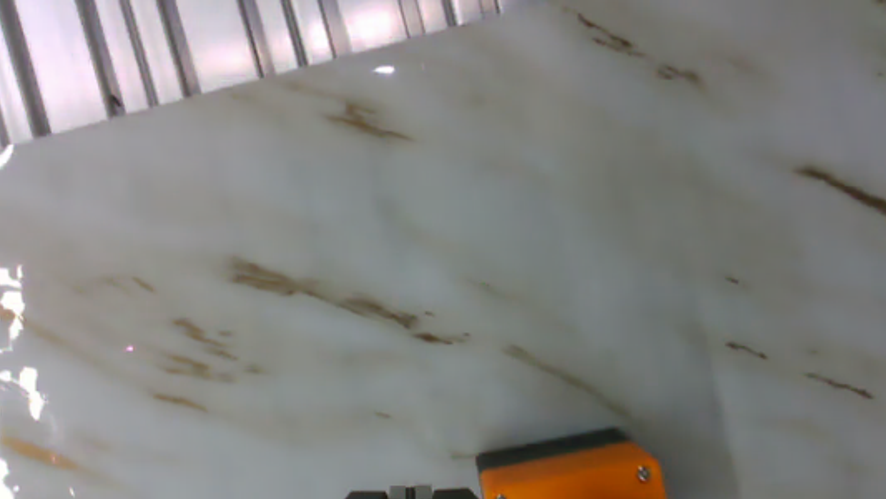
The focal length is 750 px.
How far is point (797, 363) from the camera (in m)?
0.387
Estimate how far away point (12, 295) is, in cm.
38.1
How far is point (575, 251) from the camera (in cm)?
38.4
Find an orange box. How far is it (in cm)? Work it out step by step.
Location: (577, 496)
Endpoints: (479, 481), (663, 485)
Apparent size = √((663 − 479)² + (485 − 481)²) = 184 px
True size ≈ 8.1 cm
Distance from the camera = focal length × true size ÷ apparent size = 750 × 8.1 ÷ 184 = 33.0 cm
